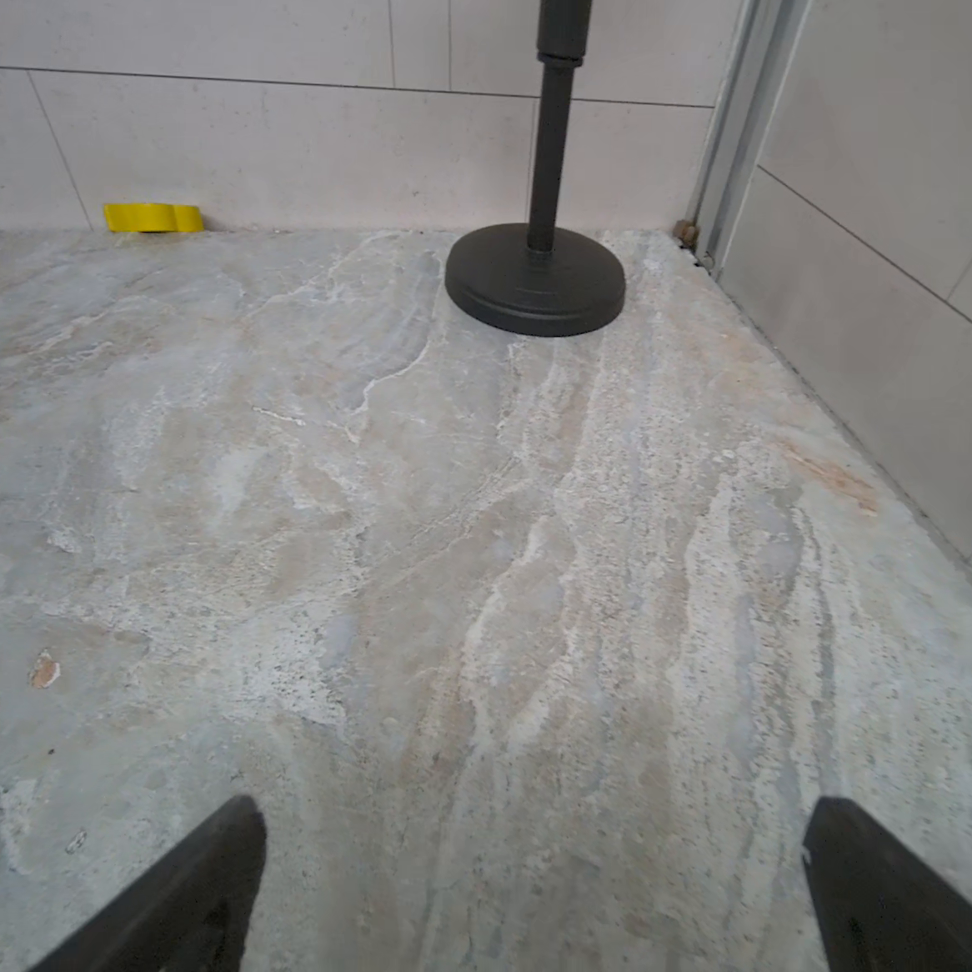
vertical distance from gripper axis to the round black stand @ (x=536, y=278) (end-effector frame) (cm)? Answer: 4.5cm up
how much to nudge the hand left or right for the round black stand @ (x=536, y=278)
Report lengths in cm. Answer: 0.3cm left
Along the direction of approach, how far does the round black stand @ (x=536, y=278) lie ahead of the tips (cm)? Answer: 30.5cm
